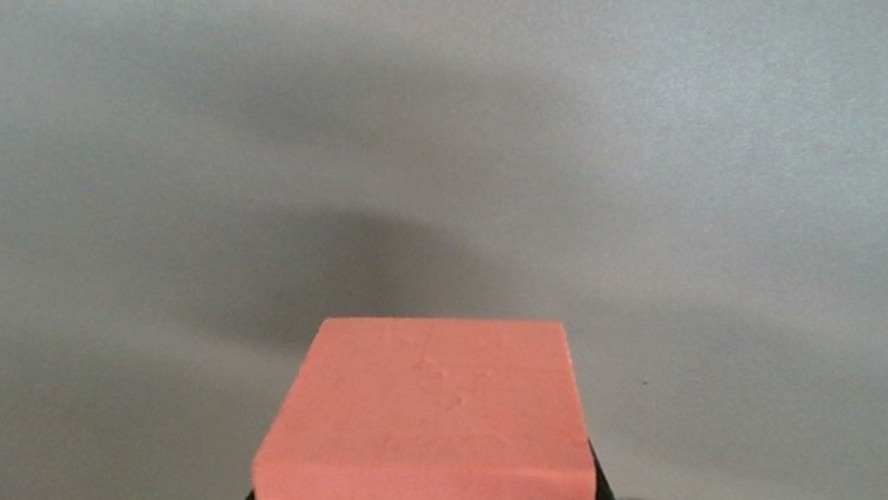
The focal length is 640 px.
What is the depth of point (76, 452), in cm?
32.9
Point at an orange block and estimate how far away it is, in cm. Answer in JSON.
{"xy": [423, 469], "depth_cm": 11.2}
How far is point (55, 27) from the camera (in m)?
0.28
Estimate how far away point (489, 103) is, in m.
0.28
